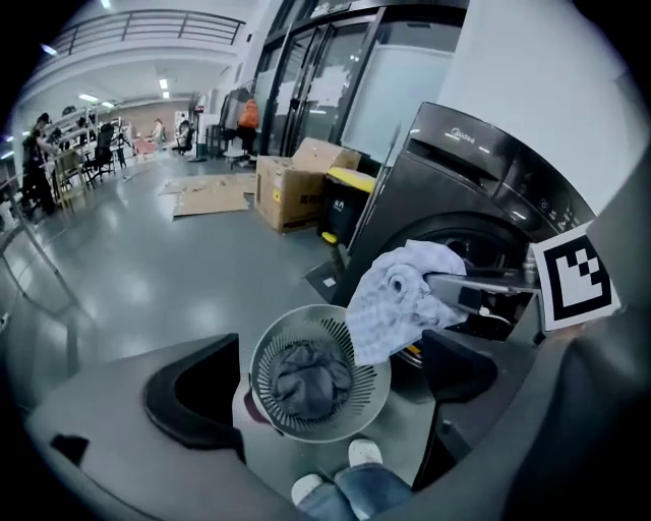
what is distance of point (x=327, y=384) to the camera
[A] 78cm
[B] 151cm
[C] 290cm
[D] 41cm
[D] 41cm

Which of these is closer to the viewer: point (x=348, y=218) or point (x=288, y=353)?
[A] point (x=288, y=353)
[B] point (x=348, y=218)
[A] point (x=288, y=353)

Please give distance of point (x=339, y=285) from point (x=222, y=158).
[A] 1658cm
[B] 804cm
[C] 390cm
[C] 390cm

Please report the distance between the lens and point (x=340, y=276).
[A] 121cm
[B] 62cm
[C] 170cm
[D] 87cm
[D] 87cm

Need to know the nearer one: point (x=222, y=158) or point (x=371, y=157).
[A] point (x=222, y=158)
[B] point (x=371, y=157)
[B] point (x=371, y=157)

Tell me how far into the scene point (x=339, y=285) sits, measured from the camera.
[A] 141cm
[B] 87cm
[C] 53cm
[C] 53cm

